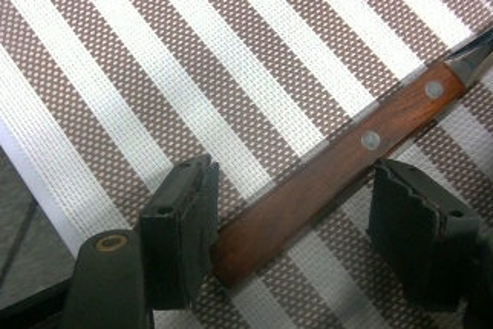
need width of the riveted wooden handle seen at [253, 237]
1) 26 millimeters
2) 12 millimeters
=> 2) 12 millimeters
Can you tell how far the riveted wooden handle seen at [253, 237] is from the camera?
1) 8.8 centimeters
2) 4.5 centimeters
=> 1) 8.8 centimeters
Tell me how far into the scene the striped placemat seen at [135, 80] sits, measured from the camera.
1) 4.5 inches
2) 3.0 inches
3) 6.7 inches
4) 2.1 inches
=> 1) 4.5 inches
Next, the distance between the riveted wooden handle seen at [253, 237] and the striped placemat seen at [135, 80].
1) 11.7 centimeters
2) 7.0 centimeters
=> 2) 7.0 centimeters
